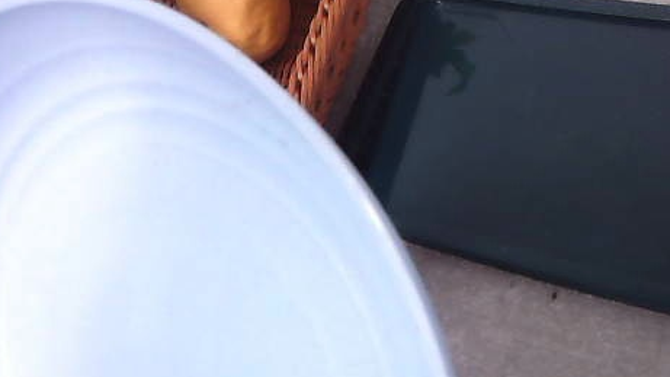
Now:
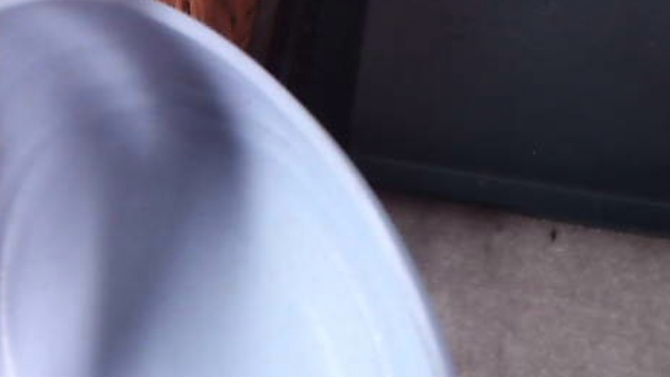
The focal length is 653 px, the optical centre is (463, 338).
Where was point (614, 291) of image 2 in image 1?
[597, 341]
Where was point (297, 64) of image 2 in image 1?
[363, 144]
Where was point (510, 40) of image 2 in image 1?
[537, 152]
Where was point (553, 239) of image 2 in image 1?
[553, 298]
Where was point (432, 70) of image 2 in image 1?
[474, 164]
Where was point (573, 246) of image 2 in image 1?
[568, 305]
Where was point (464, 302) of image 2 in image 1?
[477, 338]
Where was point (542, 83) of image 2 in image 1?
[558, 186]
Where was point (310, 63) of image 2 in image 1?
[374, 145]
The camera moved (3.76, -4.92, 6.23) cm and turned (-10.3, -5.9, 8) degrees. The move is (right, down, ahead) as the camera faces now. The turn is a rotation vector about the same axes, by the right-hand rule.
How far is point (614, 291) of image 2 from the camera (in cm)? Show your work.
Match in image 1: (597, 341)
Lens distortion: small
With the camera's turn undone = (597, 341) rotated by (10.3, 5.9, -8) degrees = (663, 197)
Shift in y = 197 - 291 = -94 px
Pixels from centre = 197 - 338 = -141 px
Depth = (focal length * move down - pixels from centre * move ahead) / shift = (653 * (-4.92) - (-141) * 6.23) / (-94) = (-3212.76 - (-878.43)) / (-94) = -2334.33 / (-94) = 24.8 cm
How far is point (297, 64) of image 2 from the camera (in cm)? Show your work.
Match in image 1: (363, 144)
Lens distortion: small
With the camera's turn undone = (363, 144) rotated by (10.3, 5.9, -8) degrees = (390, 24)
Shift in x = 390 - 297 = 93 px
Pixels from centre = 390 - 463 = -73 px
Depth = (focal length * move right - pixels from centre * move ahead) / shift = (653 * 3.76 - (-73) * 6.23) / 93 = (2455.28 - (-454.79)) / 93 = 2910.07 / 93 = 31.3 cm
